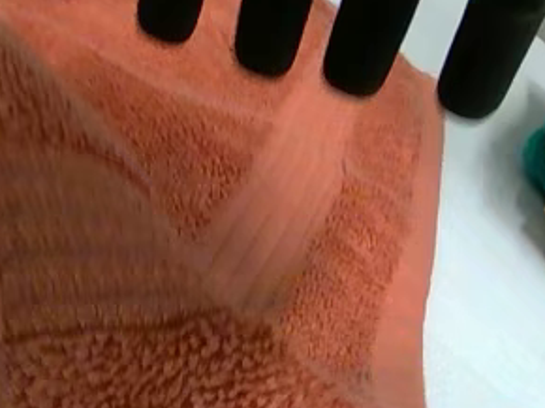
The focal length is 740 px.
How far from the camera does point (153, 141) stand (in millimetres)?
207

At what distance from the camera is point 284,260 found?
0.672ft

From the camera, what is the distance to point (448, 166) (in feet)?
1.16

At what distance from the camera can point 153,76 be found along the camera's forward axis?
0.756ft

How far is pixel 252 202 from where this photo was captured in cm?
21.5

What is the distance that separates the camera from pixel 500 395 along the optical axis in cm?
24.7

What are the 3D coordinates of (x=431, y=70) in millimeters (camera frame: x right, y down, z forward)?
(89, -76, 441)

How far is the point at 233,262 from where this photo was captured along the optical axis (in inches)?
7.55

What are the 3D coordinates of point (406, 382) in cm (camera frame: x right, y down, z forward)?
(3.7, 5.0, 21.2)

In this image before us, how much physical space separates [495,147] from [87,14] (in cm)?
25.0

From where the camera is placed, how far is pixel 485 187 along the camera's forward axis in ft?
1.20

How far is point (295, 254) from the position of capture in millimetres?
210

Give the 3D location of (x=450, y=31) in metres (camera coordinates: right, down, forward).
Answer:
(0.120, -0.119, 0.536)
